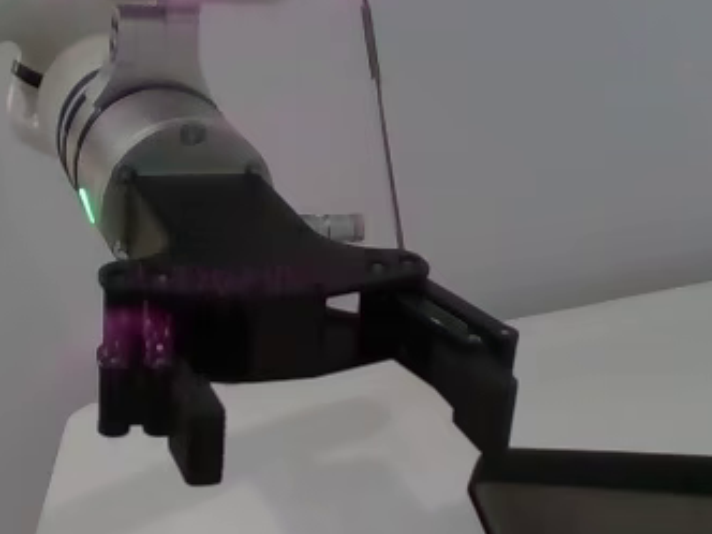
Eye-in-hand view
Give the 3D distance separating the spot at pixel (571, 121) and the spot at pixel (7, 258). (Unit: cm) 35.0
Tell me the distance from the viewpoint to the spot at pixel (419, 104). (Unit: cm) 77.6
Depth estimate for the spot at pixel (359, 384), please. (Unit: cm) 74.5
